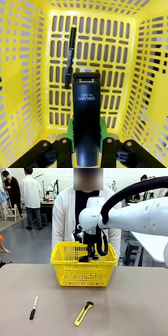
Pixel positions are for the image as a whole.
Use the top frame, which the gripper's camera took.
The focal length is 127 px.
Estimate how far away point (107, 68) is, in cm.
26.1
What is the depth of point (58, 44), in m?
0.248
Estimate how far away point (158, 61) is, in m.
0.178
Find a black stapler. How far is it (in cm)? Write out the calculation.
Position in the image: (85, 118)
Edges: (73, 119), (99, 119)
Size in the image = 99 - 73 = 26 px
True size ~ 2.5 cm
Distance from the camera = focal length * true size / size in the image = 127 * 2.5 / 26 = 12.2 cm
